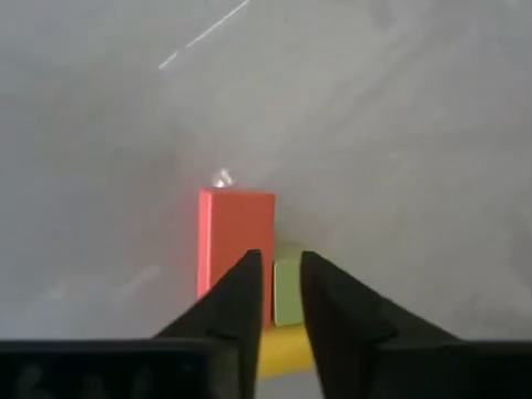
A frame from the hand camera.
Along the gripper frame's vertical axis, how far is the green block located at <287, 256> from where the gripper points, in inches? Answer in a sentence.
The up/down offset of the green block located at <287, 256> from the tool axis, in the gripper's frame, is 1.0 inches down.

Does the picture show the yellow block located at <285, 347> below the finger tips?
Yep.

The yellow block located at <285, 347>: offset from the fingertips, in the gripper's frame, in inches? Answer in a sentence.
Using the gripper's own axes, the move from the fingertips to the yellow block located at <285, 347> is 0.2 inches right, 2.5 inches down and 1.5 inches forward.

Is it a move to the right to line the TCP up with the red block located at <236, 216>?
Nope.

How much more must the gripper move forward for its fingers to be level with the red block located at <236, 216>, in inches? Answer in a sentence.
The along-axis distance from the fingertips to the red block located at <236, 216> works out to 1.7 inches.

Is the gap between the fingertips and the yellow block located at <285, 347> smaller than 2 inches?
Nope.

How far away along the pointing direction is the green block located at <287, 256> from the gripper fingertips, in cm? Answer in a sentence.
Only counting the approach direction, the green block located at <287, 256> is forward of the fingertip plane by 5.1 centimeters.

